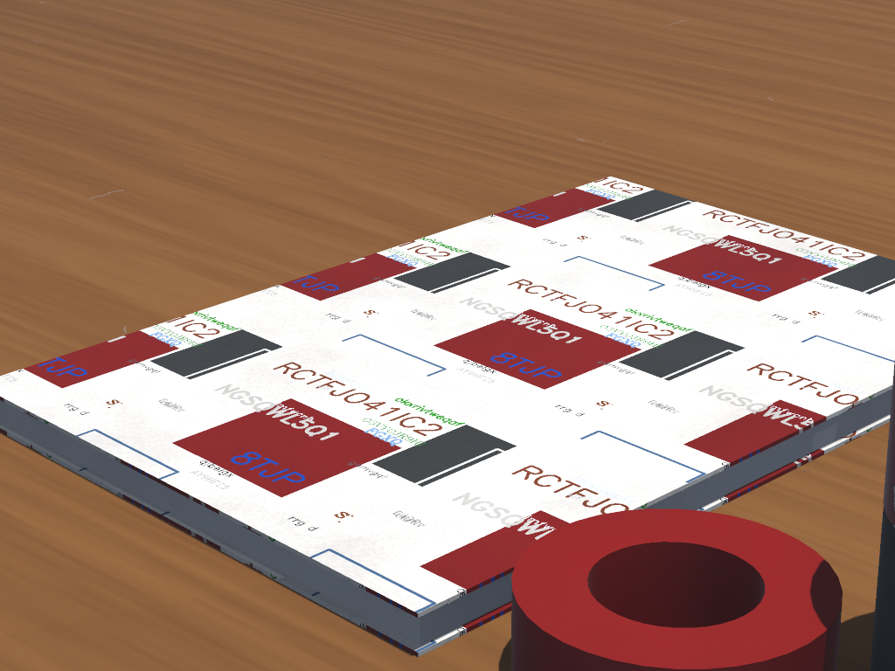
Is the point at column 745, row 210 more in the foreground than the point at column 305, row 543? Nope.
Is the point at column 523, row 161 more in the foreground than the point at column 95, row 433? Nope.
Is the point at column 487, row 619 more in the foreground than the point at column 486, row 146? Yep.
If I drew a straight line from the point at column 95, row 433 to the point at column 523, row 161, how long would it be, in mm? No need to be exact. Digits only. 247
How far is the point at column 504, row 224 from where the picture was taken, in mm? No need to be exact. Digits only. 597
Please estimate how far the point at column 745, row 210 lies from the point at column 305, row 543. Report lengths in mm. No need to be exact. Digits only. 255
